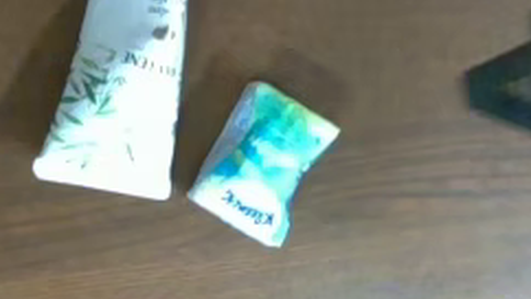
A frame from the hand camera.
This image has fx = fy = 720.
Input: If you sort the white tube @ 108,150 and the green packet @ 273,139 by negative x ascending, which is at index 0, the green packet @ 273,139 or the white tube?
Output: the green packet
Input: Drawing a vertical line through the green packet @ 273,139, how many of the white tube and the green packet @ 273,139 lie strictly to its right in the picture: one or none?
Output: none
